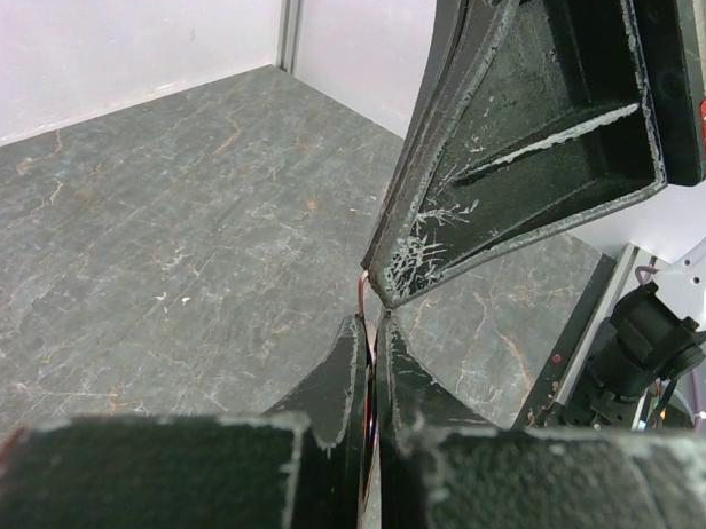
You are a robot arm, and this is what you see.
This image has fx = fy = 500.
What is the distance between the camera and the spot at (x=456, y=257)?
0.131m
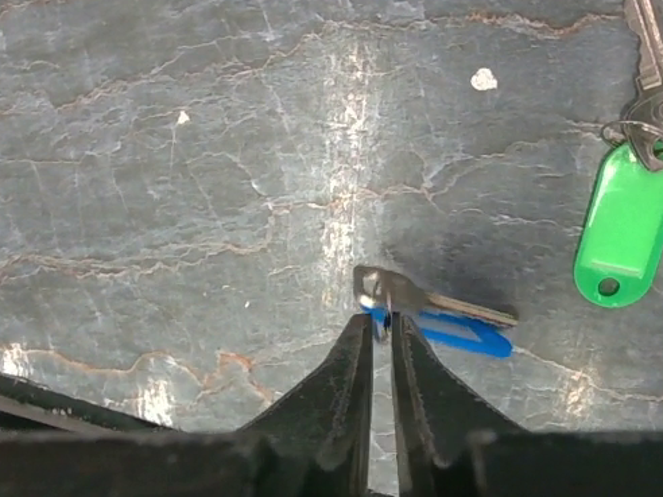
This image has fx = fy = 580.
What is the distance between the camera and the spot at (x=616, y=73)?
0.148m
